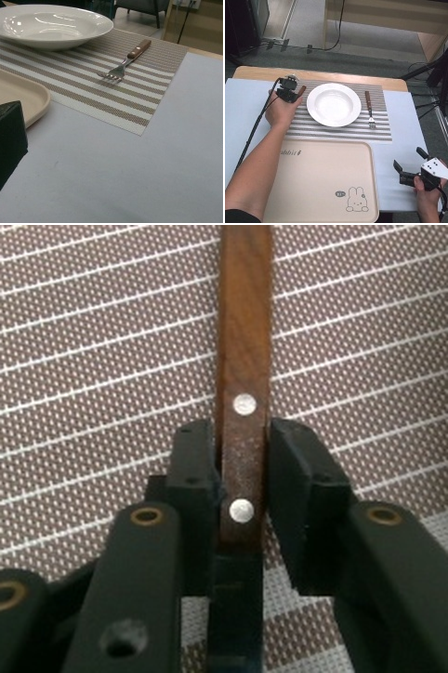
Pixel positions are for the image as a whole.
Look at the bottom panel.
how about the wooden knife handle at <243, 365>, is it farther than 20 centimetres from the camera
Write 1 for yes and 0 for no.
=> 0
Need the farther of pixel <347, 595> and pixel <278, 362> from the camera.
=> Pixel <278, 362>.
Straight-line distance, the wooden knife handle at <243, 365> to the striped mat at <83, 394> (centimeters)? Round it. Spell it out.
=> Five centimetres.
